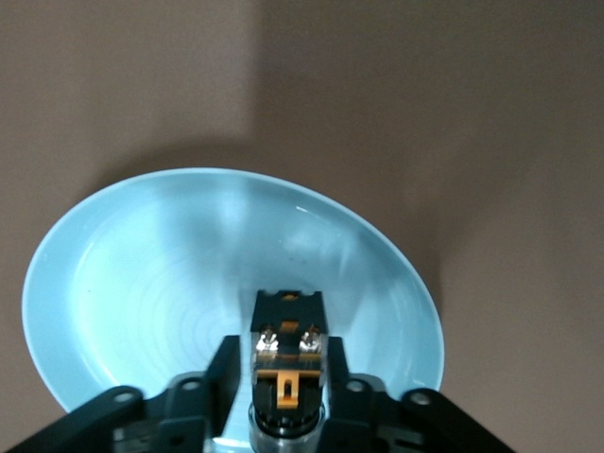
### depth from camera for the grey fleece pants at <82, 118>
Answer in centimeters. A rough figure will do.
Grey fleece pants not visible

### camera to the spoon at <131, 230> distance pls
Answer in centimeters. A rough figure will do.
Spoon not found

